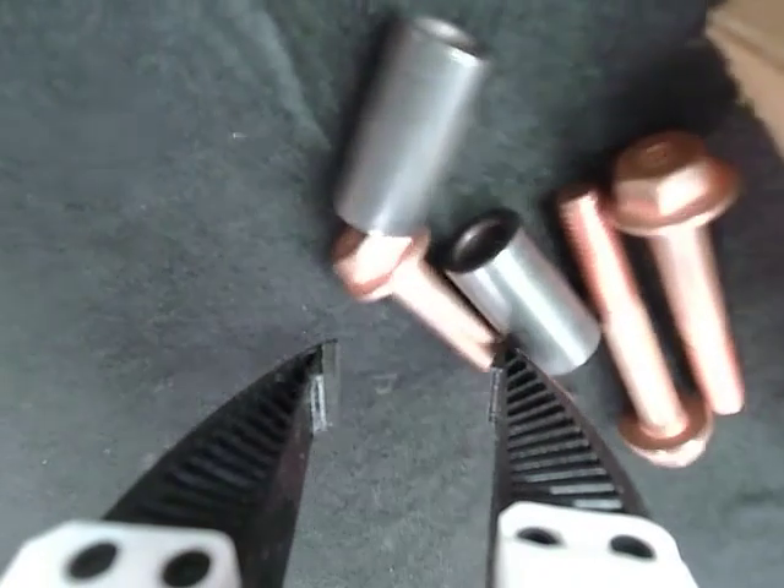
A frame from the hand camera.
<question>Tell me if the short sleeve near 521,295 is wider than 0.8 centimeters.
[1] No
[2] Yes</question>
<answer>2</answer>
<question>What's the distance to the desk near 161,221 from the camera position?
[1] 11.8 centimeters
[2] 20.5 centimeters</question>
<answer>1</answer>
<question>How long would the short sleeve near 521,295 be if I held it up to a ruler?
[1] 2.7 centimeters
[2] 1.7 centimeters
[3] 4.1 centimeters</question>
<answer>3</answer>
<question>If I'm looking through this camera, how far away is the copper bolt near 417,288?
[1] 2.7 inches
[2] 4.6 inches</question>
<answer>2</answer>
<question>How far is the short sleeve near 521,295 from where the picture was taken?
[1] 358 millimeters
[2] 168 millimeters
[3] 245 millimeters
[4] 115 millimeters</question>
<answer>4</answer>
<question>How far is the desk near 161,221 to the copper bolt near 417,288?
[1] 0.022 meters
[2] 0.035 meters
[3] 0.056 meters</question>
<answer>3</answer>
